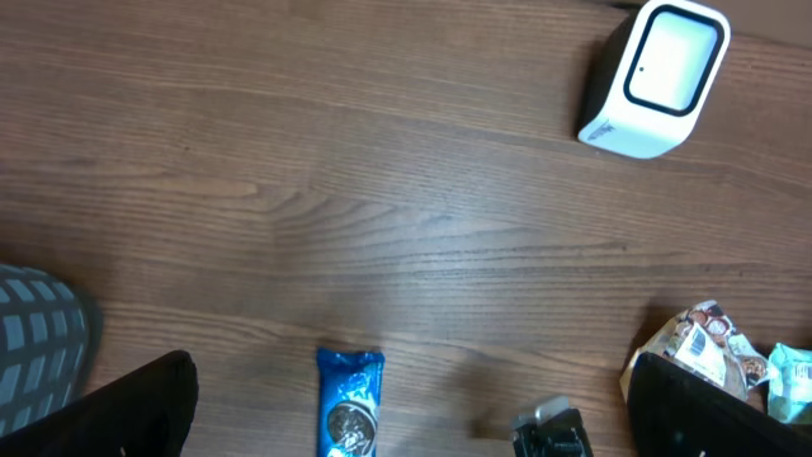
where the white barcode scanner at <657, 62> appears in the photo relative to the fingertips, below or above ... above
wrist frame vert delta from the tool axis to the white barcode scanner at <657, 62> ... up 1.8 inches
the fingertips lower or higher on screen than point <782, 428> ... higher
